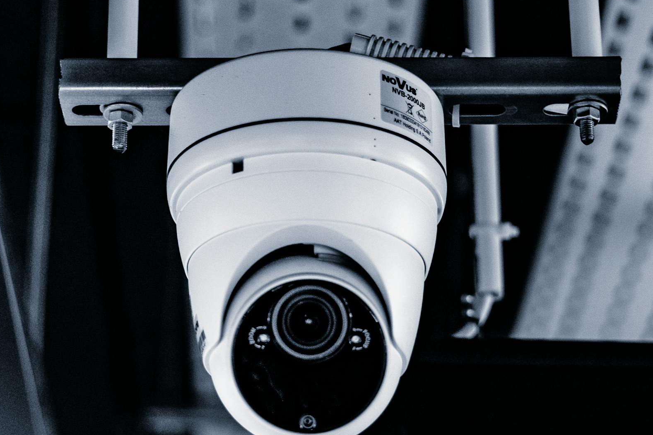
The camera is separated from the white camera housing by 39.5 cm.
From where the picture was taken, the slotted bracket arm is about 42.8 cm away.
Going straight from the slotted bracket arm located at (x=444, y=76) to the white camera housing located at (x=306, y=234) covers 8.1 cm.
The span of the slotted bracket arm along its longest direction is 19.7 cm.
